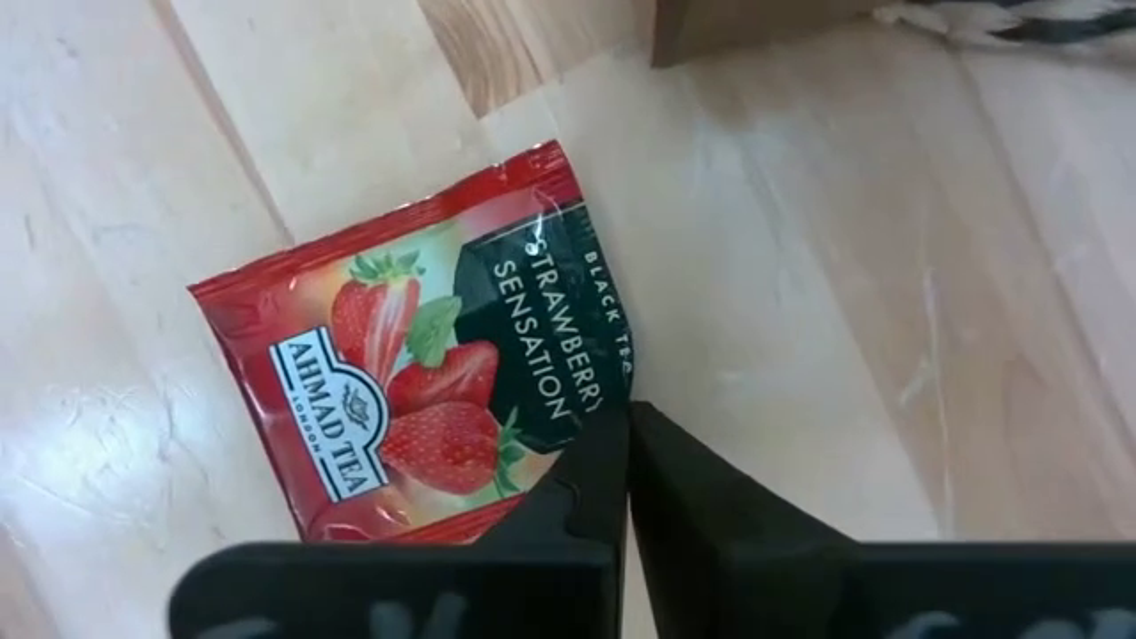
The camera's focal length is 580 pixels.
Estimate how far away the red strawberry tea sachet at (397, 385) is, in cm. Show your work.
Actual size: about 6.8 cm
Edges: (263, 440), (617, 298)
Size in pixels = sqrt((617 - 263)^2 + (440 - 298)^2) = 381 px
Depth = focal length * actual size / size in pixels = 580 * 6.8 / 381 = 10.4 cm
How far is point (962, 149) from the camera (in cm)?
9.1
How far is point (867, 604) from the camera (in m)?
0.037
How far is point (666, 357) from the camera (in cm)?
10.0
